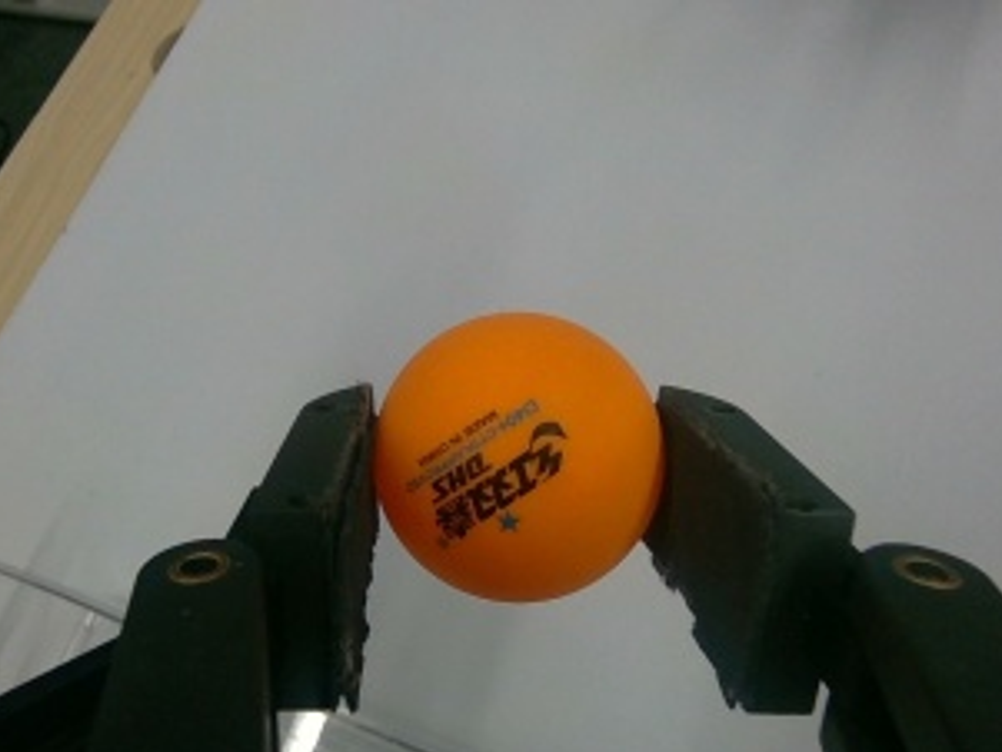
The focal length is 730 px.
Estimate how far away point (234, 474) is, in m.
0.31
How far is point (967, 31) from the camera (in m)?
0.32
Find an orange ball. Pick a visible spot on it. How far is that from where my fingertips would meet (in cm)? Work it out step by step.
Where the fingertips would meet: at (514, 447), depth ~ 11.4 cm
Orange ball: at (517, 440), depth ~ 7.8 cm
Forward = object depth - fingertip depth = 7.8 - 11.4 = -3.6 cm
Right of the fingertips ~ -0.3 cm
Down from the fingertips ~ -0.3 cm
Distance = sqrt(forward**2 + right**2 + down**2) = sqrt((-3.6)**2 + (-0.3)**2 + (-0.3)**2) = 3.6 cm
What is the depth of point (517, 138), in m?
0.35
